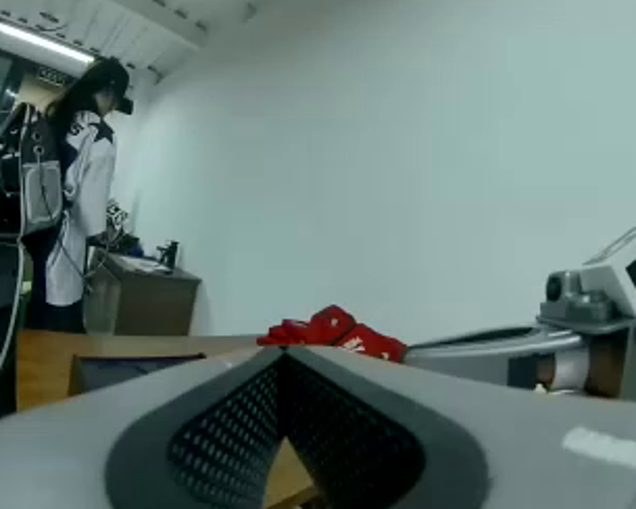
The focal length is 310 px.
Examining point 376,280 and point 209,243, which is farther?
point 209,243

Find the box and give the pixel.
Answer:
[130, 372]

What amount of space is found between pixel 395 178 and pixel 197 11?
7.868 ft

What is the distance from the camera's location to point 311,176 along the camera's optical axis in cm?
141.2

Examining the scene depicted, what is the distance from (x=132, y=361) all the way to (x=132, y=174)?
3163 mm

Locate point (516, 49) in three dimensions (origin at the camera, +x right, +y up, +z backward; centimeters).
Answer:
(73.2, 68.8, -89.5)

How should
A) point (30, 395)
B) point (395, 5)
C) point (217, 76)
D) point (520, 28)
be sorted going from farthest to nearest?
point (217, 76)
point (395, 5)
point (520, 28)
point (30, 395)

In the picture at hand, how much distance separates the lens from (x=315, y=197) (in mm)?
1386

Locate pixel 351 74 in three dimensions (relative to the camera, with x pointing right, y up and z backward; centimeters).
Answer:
(17.7, 83.7, -132.8)

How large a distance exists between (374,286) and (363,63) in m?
0.996

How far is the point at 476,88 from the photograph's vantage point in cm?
98.7

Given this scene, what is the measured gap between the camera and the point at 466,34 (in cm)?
100.3

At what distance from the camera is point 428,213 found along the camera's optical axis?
1.077 meters

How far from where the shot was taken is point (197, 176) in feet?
6.713

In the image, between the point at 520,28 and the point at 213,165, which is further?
the point at 213,165

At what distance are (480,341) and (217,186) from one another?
187.2cm

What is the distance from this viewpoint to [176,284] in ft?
5.587

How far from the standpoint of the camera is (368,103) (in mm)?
1263
